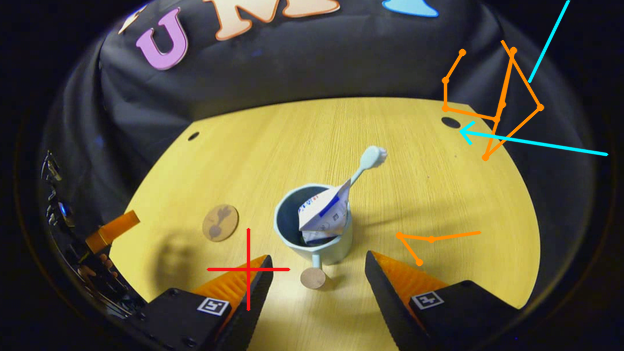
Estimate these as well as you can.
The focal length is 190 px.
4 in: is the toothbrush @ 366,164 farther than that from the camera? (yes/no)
yes
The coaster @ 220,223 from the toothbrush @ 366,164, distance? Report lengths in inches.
It's about 10.7 in.
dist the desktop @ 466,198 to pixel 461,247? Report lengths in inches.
~3.7 in
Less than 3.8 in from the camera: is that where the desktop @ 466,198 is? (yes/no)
no
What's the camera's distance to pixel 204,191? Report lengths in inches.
Its depth is about 13.8 in.
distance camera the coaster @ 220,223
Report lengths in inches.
11.1 in from the camera.
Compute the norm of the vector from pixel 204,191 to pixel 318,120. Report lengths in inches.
approx 13.3 in
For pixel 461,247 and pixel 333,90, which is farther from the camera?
My answer is pixel 333,90.
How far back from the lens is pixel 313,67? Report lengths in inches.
Its depth is about 18.2 in.
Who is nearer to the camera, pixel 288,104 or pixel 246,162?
Pixel 246,162 is closer to the camera.
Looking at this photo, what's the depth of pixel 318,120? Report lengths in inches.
The depth is 18.0 in.
